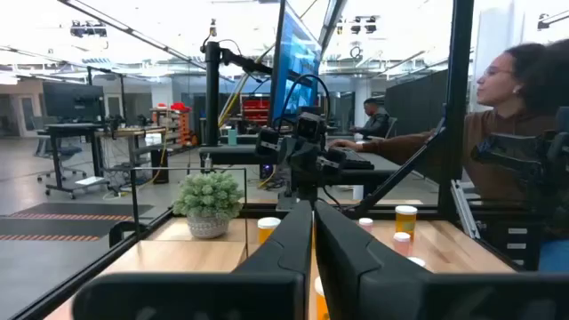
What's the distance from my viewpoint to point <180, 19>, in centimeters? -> Roughly 404.5 cm.
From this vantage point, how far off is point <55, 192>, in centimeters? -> Depth: 303.4 cm.
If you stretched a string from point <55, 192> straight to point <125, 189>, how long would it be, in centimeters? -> I'd say 72.2 cm.
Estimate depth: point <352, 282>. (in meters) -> 0.062 m from the camera.
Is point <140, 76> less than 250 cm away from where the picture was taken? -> no
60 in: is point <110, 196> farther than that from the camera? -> yes
